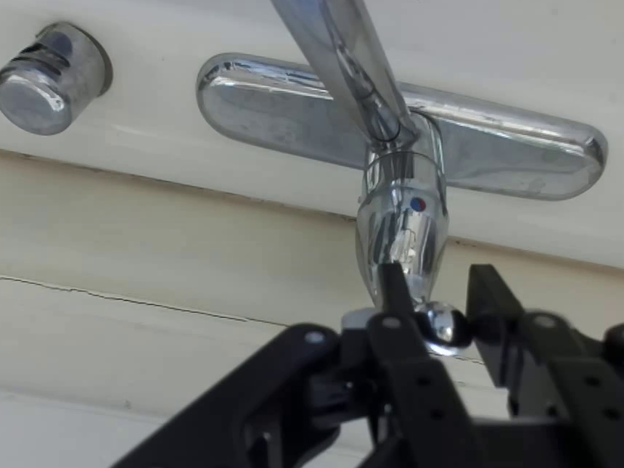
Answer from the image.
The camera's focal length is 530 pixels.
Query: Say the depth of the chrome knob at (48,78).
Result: 29.2 cm
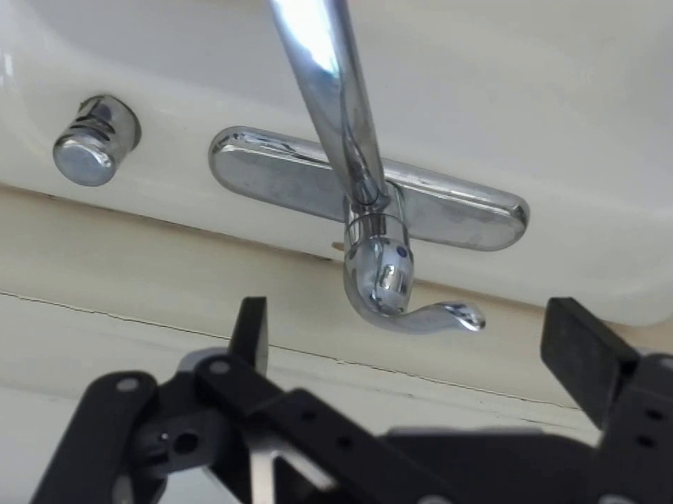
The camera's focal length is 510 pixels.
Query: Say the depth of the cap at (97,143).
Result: 33.2 cm
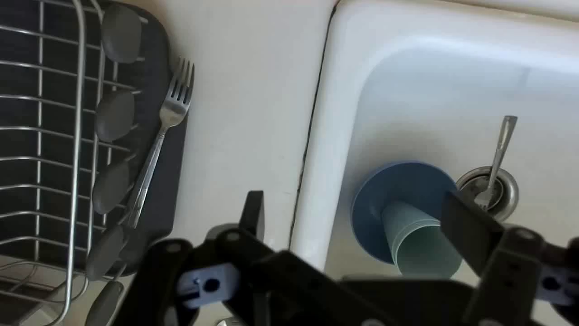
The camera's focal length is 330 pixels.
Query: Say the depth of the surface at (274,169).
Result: 37.9 cm
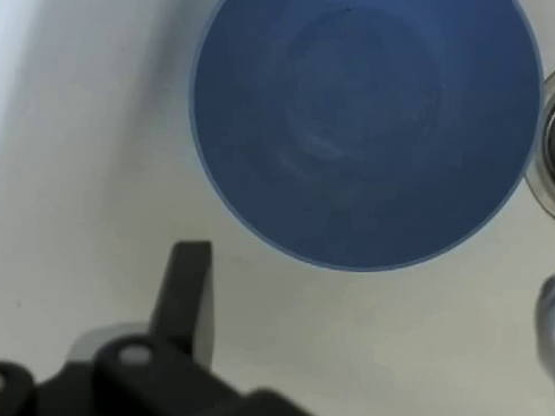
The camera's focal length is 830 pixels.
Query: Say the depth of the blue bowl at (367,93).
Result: 46.3 cm
